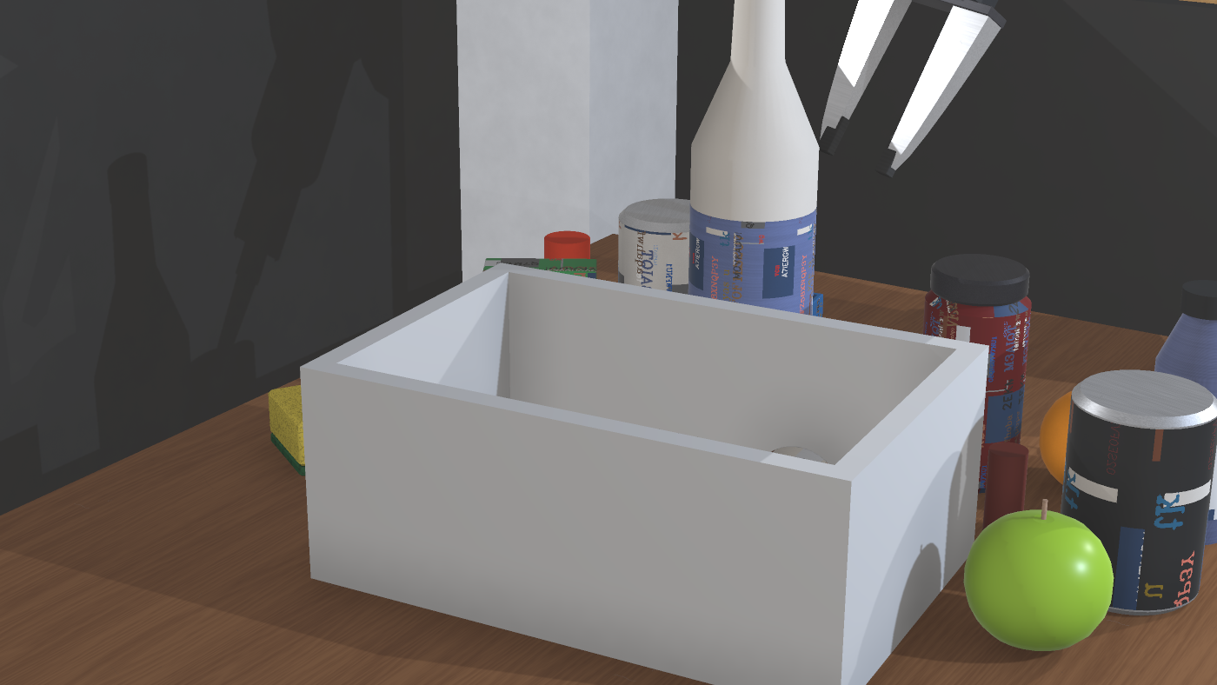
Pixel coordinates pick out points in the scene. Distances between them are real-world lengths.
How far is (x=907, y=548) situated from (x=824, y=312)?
50.5cm

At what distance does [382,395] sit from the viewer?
3.217ft

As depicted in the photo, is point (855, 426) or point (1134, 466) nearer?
point (1134, 466)

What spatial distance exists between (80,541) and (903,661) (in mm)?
455

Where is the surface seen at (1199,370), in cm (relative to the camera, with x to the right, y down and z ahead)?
(31.7, 1.5, 105.2)

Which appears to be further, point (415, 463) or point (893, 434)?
point (415, 463)

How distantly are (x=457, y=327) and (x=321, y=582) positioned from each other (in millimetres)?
167

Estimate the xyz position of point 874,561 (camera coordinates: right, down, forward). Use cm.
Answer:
(12.5, 10.3, 92.0)

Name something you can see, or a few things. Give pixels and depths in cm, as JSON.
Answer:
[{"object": "cylinder", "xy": [1005, 481], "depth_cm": 107.8}]

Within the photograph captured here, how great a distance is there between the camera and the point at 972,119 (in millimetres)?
1572

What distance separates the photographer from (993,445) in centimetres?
108.8

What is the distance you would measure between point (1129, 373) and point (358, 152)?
2.499 feet

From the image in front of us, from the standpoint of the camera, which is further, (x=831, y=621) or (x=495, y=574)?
(x=495, y=574)

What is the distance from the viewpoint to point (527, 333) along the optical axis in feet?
3.796

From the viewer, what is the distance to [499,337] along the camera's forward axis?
1.153 meters

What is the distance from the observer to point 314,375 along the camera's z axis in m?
0.998

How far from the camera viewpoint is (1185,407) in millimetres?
982

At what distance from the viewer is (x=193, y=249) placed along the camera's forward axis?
1.450 meters
